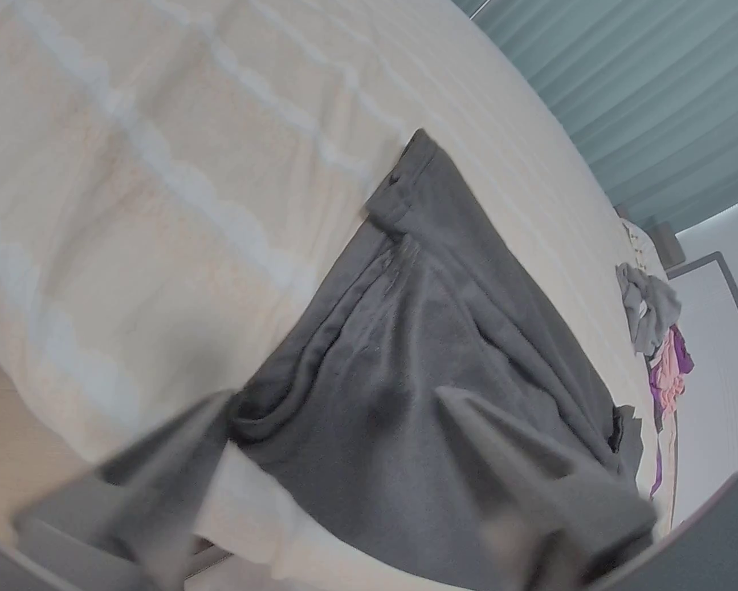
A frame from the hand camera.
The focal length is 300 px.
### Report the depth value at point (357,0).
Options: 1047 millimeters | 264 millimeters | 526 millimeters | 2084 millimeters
264 millimeters

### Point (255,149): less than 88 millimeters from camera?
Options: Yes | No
No

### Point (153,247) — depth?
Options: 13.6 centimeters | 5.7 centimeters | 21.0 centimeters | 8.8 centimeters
8.8 centimeters

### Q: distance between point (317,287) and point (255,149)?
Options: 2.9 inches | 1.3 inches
2.9 inches

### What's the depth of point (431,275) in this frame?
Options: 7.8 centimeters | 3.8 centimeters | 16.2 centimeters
16.2 centimeters

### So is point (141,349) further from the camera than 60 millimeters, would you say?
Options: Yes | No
Yes

